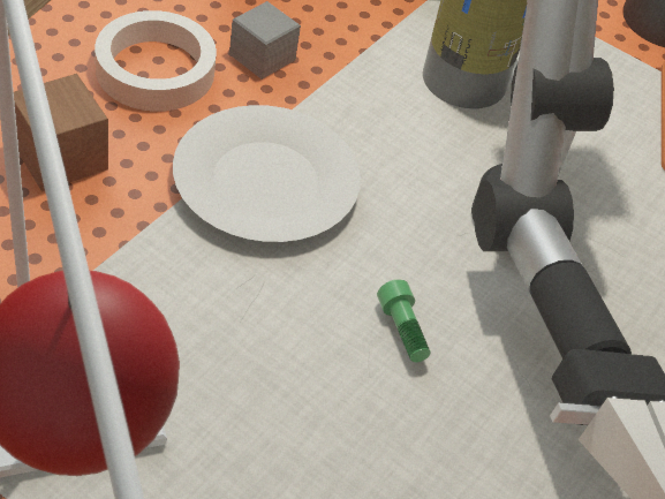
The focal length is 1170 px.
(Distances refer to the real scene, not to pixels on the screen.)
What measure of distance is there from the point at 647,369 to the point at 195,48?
48.5cm

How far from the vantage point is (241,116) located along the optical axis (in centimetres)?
95.8

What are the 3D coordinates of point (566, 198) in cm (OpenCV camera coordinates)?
(16.5, -3.6, 83.3)

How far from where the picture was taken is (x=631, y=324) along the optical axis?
0.889m

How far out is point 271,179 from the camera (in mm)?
929

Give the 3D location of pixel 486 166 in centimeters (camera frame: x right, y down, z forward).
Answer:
(12.8, -6.9, 97.8)

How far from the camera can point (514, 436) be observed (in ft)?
2.657

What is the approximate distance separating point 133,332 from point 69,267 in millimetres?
44

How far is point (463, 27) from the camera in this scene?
96.2 centimetres

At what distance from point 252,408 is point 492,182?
0.232 meters

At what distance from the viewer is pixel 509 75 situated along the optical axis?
1018mm

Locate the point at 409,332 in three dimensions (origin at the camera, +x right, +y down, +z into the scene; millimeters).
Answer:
(55, 59, 833)

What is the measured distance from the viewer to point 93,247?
34.09 inches

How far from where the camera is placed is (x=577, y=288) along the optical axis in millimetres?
767

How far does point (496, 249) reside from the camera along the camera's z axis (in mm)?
838

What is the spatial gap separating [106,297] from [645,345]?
0.601 m
